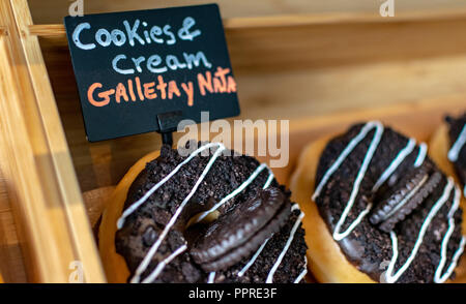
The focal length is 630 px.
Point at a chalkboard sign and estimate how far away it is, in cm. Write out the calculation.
Position in the image: (149, 68)
Endpoints: (75, 72), (230, 64)
Span in the image = √((230 − 75)² + (72 − 64)²) = 155 px
Physical span ≈ 7.7 cm
Distance from the camera = focal length × physical span / span in the image = 630 × 7.7 / 155 = 31.3 cm
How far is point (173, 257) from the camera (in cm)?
28.0
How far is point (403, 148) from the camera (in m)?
0.366
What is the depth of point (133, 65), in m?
0.310
